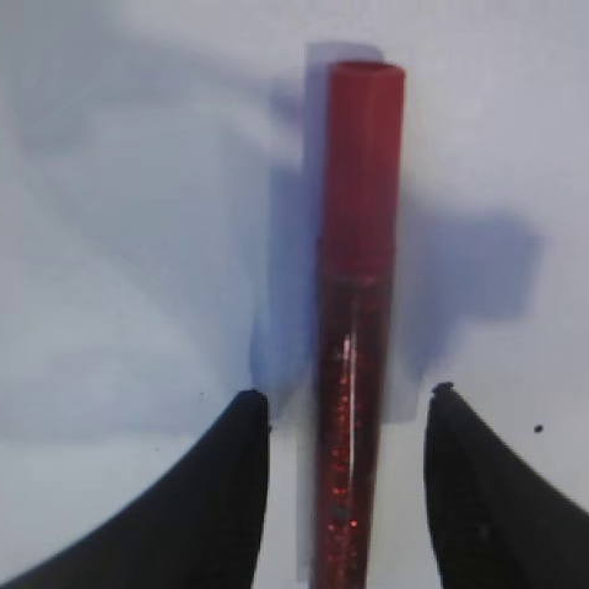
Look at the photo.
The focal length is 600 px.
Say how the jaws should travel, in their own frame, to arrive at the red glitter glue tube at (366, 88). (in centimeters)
0.2 cm to the right / 6.7 cm up / 1.1 cm back

